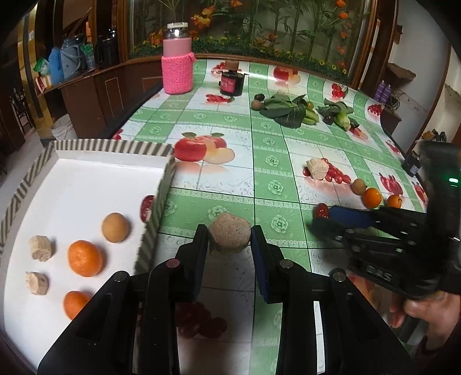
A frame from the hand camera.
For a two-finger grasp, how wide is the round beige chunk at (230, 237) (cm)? About 2.7 cm
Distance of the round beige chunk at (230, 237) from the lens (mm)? About 110 mm
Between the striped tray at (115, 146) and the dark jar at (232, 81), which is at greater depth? The dark jar
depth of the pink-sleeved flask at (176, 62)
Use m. About 0.317 m
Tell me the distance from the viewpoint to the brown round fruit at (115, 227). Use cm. About 13.1 cm
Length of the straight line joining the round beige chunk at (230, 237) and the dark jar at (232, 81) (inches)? About 15.2 in
